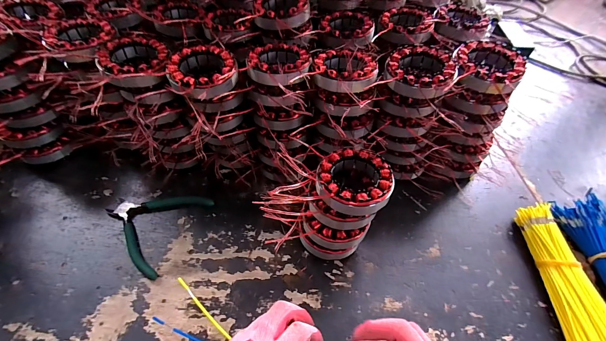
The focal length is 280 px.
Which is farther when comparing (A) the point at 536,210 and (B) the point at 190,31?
(B) the point at 190,31

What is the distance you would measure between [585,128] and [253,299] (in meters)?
0.731

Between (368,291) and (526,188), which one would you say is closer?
(368,291)

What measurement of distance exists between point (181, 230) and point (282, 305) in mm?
216

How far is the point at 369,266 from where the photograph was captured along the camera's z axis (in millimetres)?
375

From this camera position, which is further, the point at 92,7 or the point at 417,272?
the point at 92,7

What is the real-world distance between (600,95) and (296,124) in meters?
0.745

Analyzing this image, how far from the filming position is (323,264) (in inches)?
14.72

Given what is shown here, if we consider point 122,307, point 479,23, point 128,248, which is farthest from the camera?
point 479,23

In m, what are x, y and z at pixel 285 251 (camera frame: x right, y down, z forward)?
(-0.024, 0.112, 0.386)

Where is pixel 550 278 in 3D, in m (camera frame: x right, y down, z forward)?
(0.311, 0.136, 0.347)

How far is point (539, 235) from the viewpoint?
37.8cm

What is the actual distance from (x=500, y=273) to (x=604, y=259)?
12.5cm

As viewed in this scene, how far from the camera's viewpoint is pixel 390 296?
1.142 feet

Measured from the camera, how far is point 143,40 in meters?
0.381

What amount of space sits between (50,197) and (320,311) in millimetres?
445

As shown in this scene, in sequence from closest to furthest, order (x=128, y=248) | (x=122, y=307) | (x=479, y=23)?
(x=122, y=307)
(x=128, y=248)
(x=479, y=23)

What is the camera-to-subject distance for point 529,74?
67.4cm

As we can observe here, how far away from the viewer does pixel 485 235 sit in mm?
407

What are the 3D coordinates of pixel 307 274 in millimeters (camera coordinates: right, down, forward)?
(5, 136, 365)

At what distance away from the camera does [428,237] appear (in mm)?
405

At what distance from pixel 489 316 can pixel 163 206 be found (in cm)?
46.9

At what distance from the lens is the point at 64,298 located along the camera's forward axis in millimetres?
335
